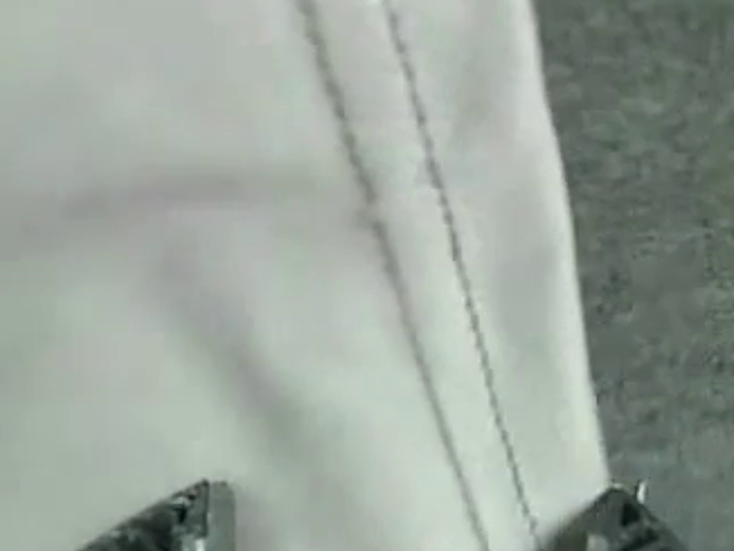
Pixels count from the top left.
Operator: Could you estimate how far point x=314, y=217 is from the camera? Tell me briefly.
Robot: Point x=314, y=217 sits about 0.123 meters away.
Operator: the depth at point x=374, y=446? Tell me briefly.
Robot: I'd estimate 0.128 meters.
Operator: For this image, determine the depth of point x=197, y=417. Tell me briefly.
Robot: That's 0.129 meters.
